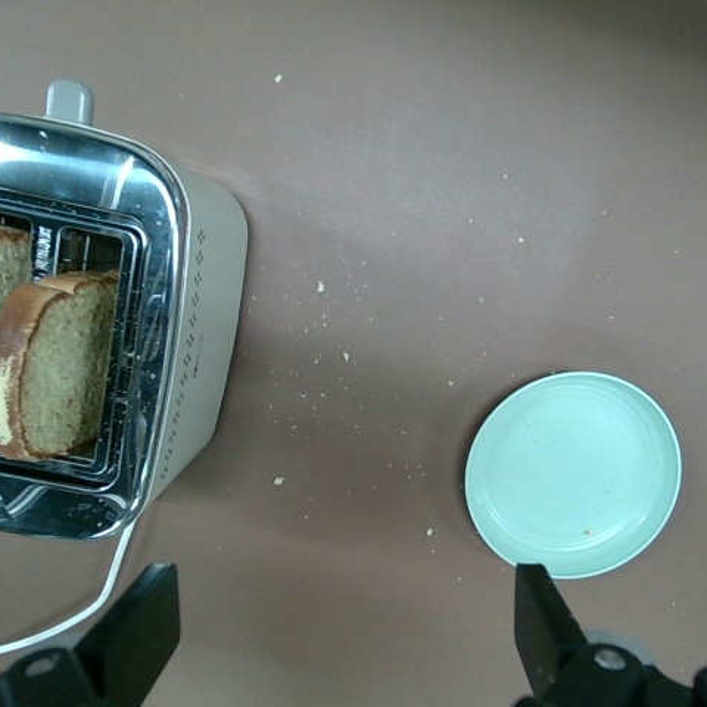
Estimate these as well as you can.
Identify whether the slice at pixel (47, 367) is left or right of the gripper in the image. Easy: left.
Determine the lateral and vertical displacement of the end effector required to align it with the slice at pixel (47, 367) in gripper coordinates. Aligning the claw with the slice at pixel (47, 367) in gripper coordinates takes 17.1 cm to the left and 4.6 cm up.
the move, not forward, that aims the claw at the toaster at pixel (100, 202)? Move 14.8 cm to the left and 13.6 cm up to align with the toaster at pixel (100, 202).
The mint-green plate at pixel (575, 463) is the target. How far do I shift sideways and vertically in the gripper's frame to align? The in-plane displacement from the gripper axis to the mint-green plate at pixel (575, 463) amounts to 18.8 cm to the right and 6.7 cm down.
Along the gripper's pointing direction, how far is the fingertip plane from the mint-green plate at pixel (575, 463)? 36.5 cm from the fingertips.
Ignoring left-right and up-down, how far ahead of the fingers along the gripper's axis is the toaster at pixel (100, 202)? Still 16.3 cm.
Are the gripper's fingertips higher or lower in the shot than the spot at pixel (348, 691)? The gripper's fingertips are higher in the shot.
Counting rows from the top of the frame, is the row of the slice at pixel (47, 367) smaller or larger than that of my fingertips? The row number is smaller for the slice at pixel (47, 367).
